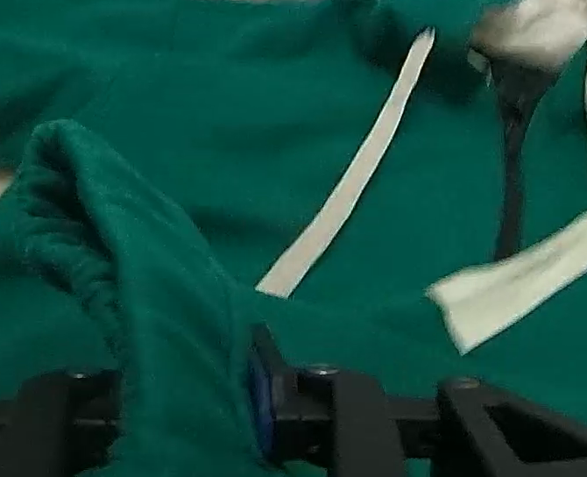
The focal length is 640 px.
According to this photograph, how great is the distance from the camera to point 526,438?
8.6 cm

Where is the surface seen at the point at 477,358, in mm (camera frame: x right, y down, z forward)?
(75, 48, 255)

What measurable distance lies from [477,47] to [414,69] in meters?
0.096

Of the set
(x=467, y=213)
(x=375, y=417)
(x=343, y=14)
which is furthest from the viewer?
(x=343, y=14)

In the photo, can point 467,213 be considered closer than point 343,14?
Yes

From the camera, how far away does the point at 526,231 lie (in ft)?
1.112

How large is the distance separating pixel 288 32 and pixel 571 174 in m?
0.226

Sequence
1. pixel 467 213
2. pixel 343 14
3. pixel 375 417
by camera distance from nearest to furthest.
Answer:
pixel 375 417, pixel 467 213, pixel 343 14

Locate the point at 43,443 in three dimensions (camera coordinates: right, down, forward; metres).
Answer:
(-0.030, 0.026, 0.073)

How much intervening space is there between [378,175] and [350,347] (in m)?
0.149

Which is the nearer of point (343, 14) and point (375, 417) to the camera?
point (375, 417)

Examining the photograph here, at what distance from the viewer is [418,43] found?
437 mm

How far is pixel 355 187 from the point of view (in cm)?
34.7

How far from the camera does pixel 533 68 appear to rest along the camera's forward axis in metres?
0.480

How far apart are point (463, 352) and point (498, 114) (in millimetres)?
234

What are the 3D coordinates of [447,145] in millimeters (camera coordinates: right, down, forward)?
(98, -57, 402)

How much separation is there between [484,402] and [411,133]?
33.1cm

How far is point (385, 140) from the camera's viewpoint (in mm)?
380

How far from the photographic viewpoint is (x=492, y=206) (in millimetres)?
355

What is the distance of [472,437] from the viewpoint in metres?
0.080

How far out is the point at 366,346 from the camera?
0.791 ft

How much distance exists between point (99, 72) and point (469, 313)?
0.221m
